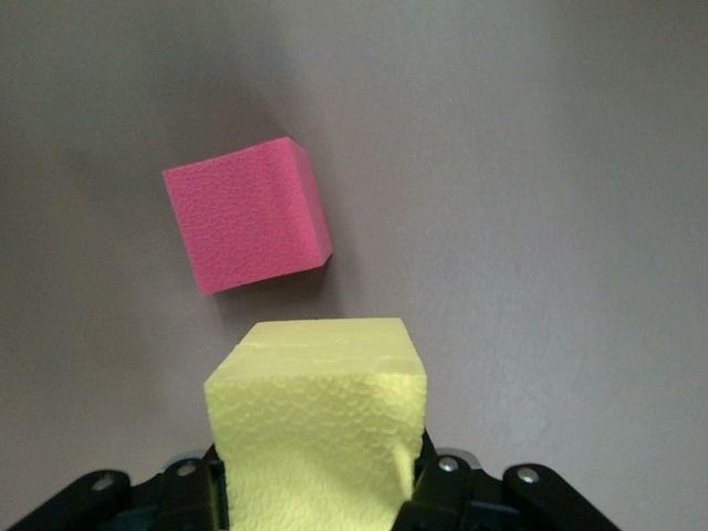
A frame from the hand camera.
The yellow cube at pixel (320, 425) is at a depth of 11.5 centimetres.
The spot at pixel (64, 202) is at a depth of 25.2 centimetres.
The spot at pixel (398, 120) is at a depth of 24.1 centimetres.
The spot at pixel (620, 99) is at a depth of 23.5 centimetres.
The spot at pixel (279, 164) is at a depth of 18.8 centimetres.
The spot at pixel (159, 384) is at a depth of 26.5 centimetres.
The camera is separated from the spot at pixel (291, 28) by 23.6 centimetres.
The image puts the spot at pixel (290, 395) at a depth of 11.3 centimetres.
